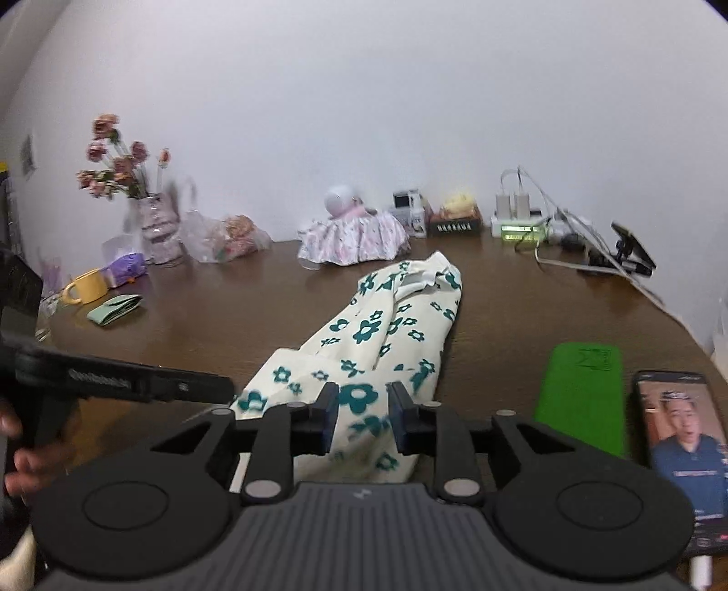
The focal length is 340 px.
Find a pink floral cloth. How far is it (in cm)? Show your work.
Position in the image: (375, 237)
Edge pixels: (301, 246), (405, 233)
Size in pixels = √((405 - 301)² + (246 - 233)²) = 105 px
Actual size ≈ 18.7 cm
Distance from the camera = focal length × actual size / size in pixels = 340 × 18.7 / 105 = 60.6 cm
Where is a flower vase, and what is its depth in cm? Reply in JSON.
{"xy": [158, 216], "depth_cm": 96.6}
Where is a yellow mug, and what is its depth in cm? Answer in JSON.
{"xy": [89, 286], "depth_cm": 73.7}
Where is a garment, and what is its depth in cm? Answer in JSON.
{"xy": [390, 333], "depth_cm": 29.4}
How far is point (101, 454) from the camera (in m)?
0.210
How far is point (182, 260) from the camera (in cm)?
96.5
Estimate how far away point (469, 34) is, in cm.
55.9
